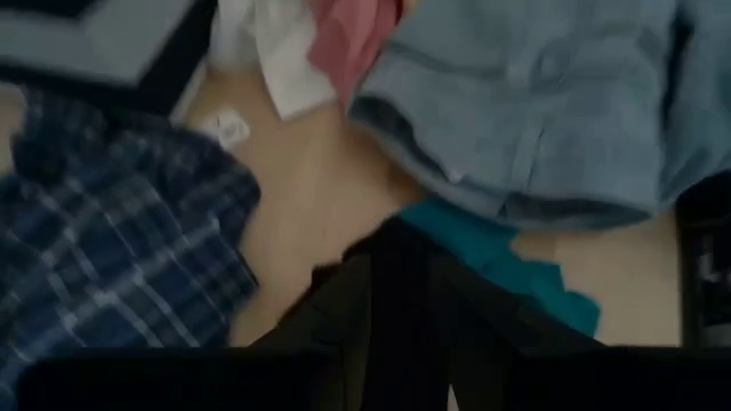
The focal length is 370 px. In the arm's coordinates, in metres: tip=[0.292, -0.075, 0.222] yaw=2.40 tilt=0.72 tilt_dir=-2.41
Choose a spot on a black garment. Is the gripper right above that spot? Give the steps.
Black garment: at (388, 320)
Spot straight below the gripper: (360, 324)
Offset right in the image: about 0.022 m
Offset up in the image: about 0.003 m
Image right, in the arm's axes = (cos(yaw), sin(yaw)) = (cos(2.40), sin(2.40)) = (-0.737, 0.675)
Image up, in the arm's axes = (-sin(yaw), cos(yaw)) = (-0.675, -0.737)
Move = offset right * image right + offset up * image up = 0.022 * (-0.737, 0.675) + 0.003 * (-0.675, -0.737) = (-0.018, 0.013) m
New position = tip + move = (0.292, -0.075) + (-0.018, 0.013) = (0.274, -0.062) m
Length of the move = sqrt((-0.018)^2 + 0.013^2) = 0.022 m
Lined up (within 0.02 m)? 0.022 >= 0.02, so no
